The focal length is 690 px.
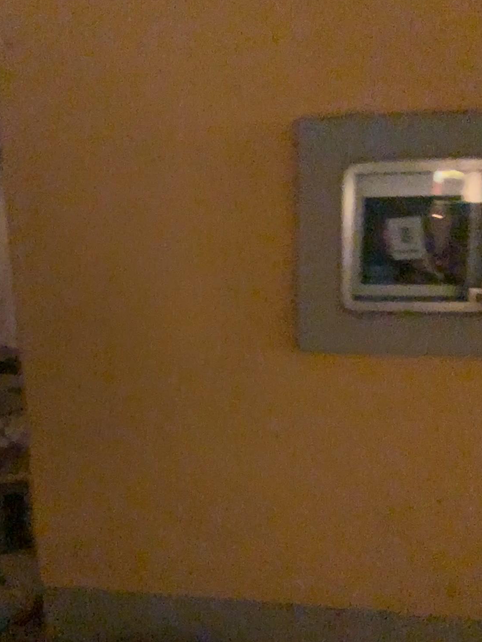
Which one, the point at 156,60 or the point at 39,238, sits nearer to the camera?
the point at 156,60

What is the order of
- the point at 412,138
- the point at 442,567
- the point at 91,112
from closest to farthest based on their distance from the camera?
the point at 412,138 → the point at 91,112 → the point at 442,567

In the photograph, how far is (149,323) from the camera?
7.38 ft

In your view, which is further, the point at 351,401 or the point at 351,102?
the point at 351,401

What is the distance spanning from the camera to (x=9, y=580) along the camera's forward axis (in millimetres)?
2975

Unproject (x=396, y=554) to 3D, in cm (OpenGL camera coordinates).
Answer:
(52, -78, -230)

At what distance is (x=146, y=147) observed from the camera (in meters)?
2.14

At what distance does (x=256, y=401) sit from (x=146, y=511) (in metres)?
0.57

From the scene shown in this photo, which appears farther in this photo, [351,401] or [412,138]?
[351,401]

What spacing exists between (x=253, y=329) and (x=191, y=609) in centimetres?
104

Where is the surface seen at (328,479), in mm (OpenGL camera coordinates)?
(289, -525, -2276)

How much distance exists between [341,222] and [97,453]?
3.71 ft

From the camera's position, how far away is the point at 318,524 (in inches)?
91.0

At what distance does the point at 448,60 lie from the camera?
78.0 inches

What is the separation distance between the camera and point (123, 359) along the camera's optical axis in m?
2.28

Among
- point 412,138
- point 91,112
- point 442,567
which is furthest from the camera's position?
point 442,567

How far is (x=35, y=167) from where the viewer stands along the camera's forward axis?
7.23 ft

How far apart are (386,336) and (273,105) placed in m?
0.78

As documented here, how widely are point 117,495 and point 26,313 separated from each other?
0.70 metres

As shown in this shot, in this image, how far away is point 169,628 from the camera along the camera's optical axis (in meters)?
2.45

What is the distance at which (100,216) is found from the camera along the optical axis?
220 centimetres

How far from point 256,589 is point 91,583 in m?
0.60

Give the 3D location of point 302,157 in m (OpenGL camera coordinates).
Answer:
(0.18, 0.48, -2.03)
